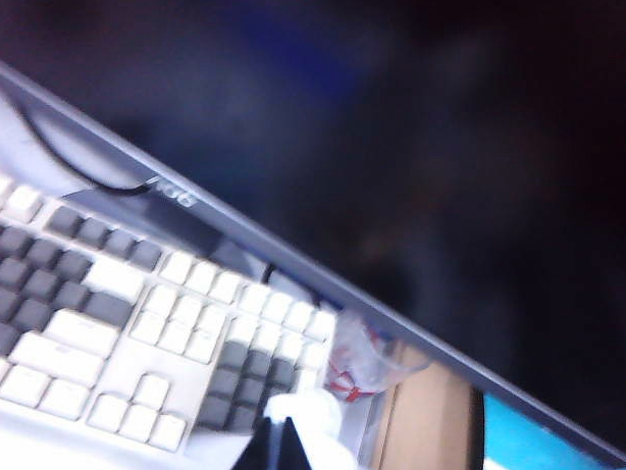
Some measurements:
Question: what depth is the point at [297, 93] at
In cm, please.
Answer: 18.3

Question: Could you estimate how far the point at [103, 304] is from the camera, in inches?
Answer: 12.4

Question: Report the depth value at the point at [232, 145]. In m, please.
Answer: 0.209

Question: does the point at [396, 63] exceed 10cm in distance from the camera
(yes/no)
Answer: yes

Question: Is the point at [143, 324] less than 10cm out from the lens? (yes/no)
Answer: no

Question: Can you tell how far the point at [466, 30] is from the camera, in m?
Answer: 0.149

